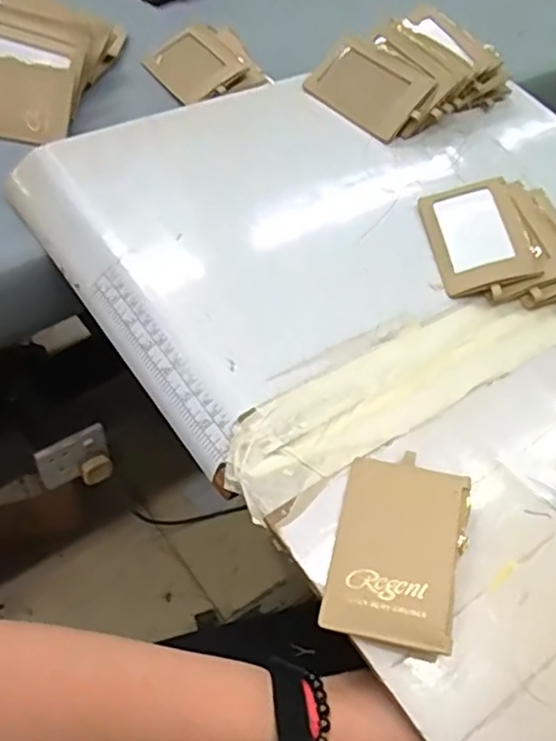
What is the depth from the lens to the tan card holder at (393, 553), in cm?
37.6
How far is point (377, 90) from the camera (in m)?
0.594
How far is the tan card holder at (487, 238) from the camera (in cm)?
51.6
